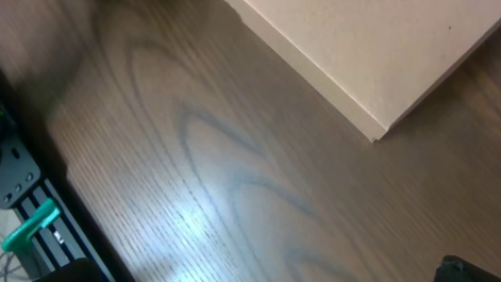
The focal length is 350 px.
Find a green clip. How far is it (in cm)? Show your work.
Position in the image: (18, 239)
Opposite edges: (6, 251), (55, 205)
Apparent size = √((55 − 6)² + (251 − 205)²) = 67 px
True size ≈ 7.4 cm
Distance = focal length × true size / apparent size = 350 × 7.4 / 67 = 38.7 cm
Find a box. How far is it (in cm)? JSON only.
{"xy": [373, 28], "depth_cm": 25.0}
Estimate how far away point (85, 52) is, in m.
0.419
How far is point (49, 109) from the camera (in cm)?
42.3
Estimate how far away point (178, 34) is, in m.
0.396
